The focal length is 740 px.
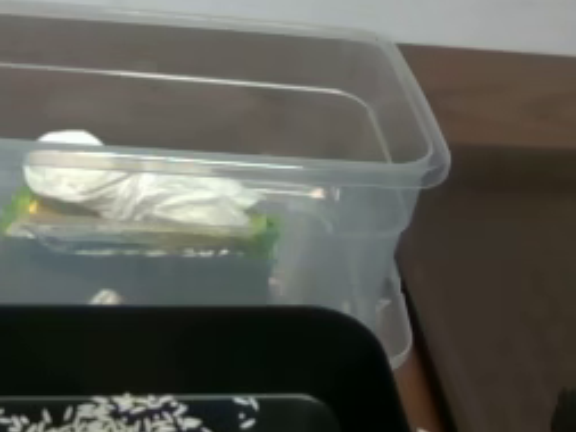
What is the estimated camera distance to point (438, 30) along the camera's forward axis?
612 millimetres

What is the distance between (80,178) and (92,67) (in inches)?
4.92

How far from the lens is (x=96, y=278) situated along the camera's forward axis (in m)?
0.284

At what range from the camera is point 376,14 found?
1.961 ft

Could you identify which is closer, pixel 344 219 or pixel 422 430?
pixel 344 219

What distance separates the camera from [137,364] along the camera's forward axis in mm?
284

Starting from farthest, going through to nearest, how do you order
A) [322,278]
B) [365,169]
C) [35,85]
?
1. [35,85]
2. [322,278]
3. [365,169]

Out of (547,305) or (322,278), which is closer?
(322,278)

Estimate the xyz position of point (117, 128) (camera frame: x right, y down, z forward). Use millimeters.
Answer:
(-90, -46, 381)

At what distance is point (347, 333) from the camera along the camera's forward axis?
0.285 metres

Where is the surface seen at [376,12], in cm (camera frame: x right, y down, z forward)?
(7.1, -16.6, 59.6)

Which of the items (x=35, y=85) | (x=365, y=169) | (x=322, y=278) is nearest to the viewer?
(x=365, y=169)

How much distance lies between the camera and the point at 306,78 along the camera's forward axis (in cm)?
37.1

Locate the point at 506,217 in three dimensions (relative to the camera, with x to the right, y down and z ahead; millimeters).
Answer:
(122, 0, 426)

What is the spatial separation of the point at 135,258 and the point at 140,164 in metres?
0.044

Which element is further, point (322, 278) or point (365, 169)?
point (322, 278)

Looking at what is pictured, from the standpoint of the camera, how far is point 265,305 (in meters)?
0.289

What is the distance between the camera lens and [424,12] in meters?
0.601

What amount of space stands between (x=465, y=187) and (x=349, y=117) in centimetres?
11.0

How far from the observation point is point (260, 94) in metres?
0.375

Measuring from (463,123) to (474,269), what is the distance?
0.530 ft

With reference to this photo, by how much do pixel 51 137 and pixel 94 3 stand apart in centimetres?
23.3

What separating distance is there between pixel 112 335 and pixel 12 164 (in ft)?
0.244
